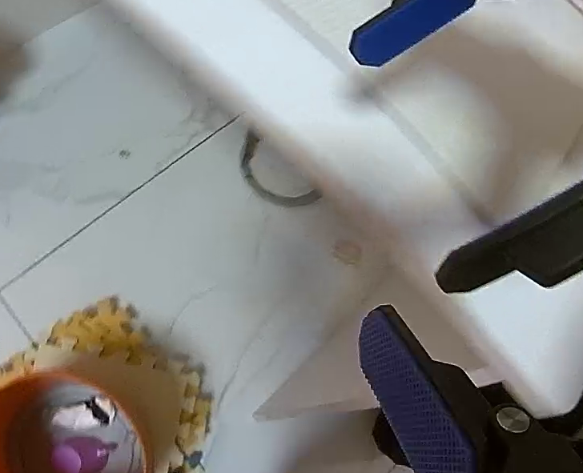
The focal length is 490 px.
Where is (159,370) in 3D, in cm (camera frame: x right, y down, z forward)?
(-21.4, 23.0, 79.5)

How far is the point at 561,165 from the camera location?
0.967ft

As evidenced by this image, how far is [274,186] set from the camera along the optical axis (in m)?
1.065

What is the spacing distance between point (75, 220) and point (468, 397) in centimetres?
94.3

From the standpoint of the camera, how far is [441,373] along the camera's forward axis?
0.092 m

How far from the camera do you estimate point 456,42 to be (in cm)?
31.3

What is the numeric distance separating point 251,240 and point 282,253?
6.8 cm

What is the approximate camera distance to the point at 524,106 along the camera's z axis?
0.307 meters

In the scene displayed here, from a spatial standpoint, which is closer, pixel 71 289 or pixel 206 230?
pixel 71 289

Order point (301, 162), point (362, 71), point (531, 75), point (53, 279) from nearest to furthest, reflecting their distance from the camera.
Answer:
point (301, 162) → point (362, 71) → point (531, 75) → point (53, 279)

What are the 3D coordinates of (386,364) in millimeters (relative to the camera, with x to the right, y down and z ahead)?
(22, 28, 104)

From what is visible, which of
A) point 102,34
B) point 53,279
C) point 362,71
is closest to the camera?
point 362,71

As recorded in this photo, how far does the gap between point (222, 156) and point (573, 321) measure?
2.950 ft

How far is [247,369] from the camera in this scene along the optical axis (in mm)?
897

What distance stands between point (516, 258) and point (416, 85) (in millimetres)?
201

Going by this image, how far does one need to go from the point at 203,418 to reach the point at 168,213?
0.415 meters

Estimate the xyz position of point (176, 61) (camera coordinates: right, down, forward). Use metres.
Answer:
(-0.063, -0.100, 0.262)

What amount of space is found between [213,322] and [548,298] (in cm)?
73.4

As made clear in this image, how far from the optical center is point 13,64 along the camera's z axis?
1.006 metres

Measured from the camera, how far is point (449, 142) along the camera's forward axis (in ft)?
0.891

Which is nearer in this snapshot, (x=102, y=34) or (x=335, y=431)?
(x=335, y=431)

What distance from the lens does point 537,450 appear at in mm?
71

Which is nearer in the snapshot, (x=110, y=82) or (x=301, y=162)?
(x=301, y=162)
